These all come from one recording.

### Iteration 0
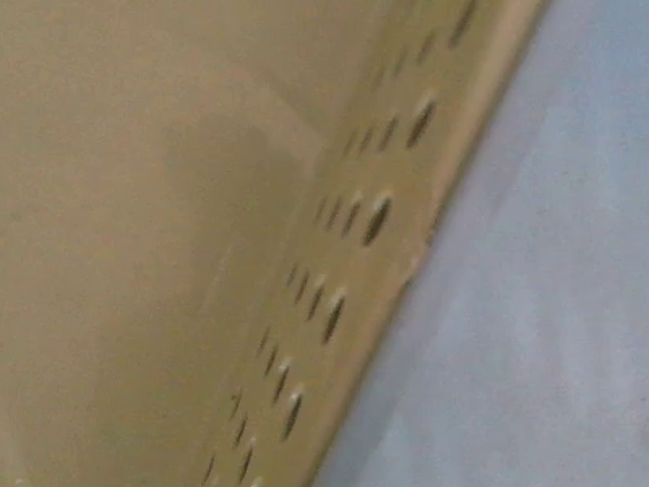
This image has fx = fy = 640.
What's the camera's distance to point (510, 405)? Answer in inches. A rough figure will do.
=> It's roughly 6 in from the lens.
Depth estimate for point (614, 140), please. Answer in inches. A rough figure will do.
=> Approximately 6 in.
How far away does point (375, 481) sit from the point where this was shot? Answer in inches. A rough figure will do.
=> 6 in, roughly.

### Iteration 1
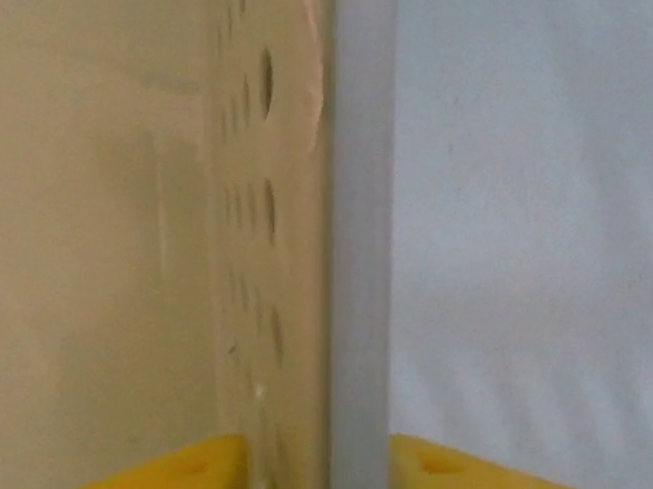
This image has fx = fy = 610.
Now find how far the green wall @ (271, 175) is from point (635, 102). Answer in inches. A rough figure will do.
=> It's about 5 in.
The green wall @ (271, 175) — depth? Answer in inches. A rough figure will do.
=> Depth: 3 in.
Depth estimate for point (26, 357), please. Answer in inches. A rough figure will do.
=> Around 5 in.
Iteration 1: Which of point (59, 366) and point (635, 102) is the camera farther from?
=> The more distant is point (635, 102).
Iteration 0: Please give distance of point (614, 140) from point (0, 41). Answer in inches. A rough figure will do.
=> The distance is about 6 in.
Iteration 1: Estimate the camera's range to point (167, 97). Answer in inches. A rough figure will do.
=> I'd say 5 in.
